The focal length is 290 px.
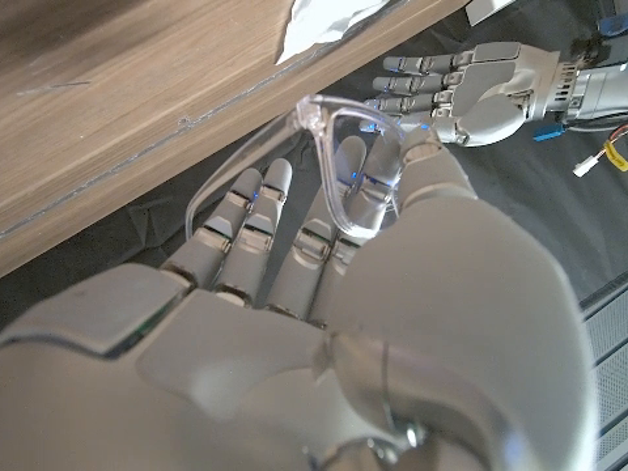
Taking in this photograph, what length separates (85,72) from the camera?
0.17m

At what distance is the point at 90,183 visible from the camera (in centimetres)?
34.5

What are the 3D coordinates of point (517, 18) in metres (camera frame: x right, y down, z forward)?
(0.479, -0.473, 0.728)

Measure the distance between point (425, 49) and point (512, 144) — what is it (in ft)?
1.00

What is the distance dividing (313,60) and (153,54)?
0.872 ft

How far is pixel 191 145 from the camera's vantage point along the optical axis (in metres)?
0.46

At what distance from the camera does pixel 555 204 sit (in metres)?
0.79

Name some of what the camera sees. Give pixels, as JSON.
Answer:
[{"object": "clear-framed glasses", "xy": [351, 166]}]

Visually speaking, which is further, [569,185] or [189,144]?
[569,185]

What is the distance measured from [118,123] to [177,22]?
0.12 metres

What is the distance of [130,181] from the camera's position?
0.43 m

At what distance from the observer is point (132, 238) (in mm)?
611

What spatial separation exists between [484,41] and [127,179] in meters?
0.82

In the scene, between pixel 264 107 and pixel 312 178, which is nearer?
pixel 264 107

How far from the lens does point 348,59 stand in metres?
0.53

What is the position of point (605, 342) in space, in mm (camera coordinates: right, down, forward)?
(831, 284, 864)

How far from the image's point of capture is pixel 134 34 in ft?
0.54

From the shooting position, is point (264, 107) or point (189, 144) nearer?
point (189, 144)
